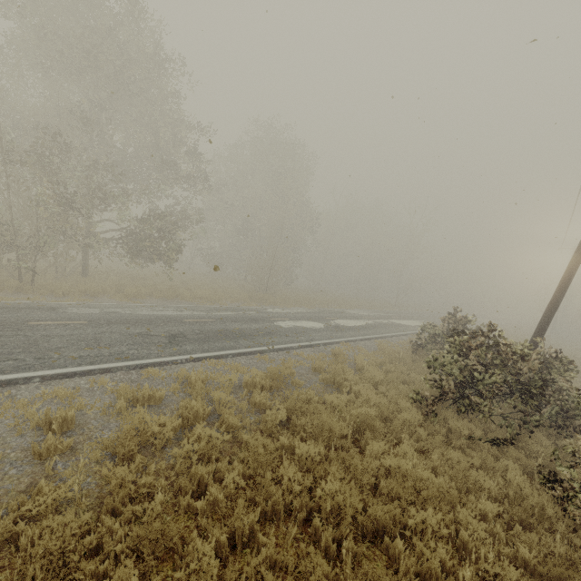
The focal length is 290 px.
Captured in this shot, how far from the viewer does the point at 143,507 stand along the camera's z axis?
3746mm

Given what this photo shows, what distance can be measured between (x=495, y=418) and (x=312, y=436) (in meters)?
5.71

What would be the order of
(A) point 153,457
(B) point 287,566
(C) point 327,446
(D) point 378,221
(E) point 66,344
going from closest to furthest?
(B) point 287,566 → (A) point 153,457 → (C) point 327,446 → (E) point 66,344 → (D) point 378,221

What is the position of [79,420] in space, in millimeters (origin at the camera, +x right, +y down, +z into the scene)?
(-3880, 2395, 5340)

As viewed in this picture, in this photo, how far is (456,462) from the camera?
567 cm

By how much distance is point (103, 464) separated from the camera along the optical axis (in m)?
4.06

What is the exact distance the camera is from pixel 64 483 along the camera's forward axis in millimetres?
4055

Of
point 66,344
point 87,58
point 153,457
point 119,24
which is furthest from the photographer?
point 119,24

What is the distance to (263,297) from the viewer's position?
23484 millimetres

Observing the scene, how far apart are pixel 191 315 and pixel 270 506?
10.6m

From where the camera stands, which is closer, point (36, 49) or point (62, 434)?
point (62, 434)

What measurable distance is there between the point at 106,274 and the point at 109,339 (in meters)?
13.5

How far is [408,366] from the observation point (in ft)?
40.5

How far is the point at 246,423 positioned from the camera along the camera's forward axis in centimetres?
625

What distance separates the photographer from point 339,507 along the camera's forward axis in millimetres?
4273

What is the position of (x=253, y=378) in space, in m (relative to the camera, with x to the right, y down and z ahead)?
(-0.98, 2.35, 7.78)

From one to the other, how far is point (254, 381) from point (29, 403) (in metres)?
4.61

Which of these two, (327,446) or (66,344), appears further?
(66,344)

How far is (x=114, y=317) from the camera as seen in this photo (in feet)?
36.7

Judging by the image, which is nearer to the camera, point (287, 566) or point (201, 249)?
point (287, 566)

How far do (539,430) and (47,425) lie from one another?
11817mm

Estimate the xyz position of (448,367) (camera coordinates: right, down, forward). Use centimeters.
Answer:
(409, 198, 749)

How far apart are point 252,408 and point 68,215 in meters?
13.5
